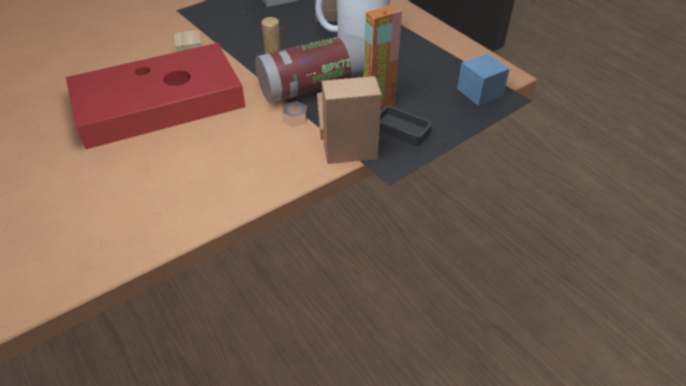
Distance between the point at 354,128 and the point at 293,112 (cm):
14
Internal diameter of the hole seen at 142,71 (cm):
2
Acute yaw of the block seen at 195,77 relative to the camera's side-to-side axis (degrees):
25
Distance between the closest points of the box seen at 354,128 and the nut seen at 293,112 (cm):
5
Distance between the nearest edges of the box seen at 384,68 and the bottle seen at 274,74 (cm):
4
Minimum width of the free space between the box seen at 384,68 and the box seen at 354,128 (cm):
5
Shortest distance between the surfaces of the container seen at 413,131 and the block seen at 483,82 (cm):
9
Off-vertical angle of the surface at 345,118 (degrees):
0
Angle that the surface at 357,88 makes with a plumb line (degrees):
90
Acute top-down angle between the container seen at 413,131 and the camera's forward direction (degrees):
58
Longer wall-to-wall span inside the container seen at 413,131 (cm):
6
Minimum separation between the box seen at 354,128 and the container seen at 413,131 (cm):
2
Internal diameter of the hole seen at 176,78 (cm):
4
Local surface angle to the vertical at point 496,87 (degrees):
0
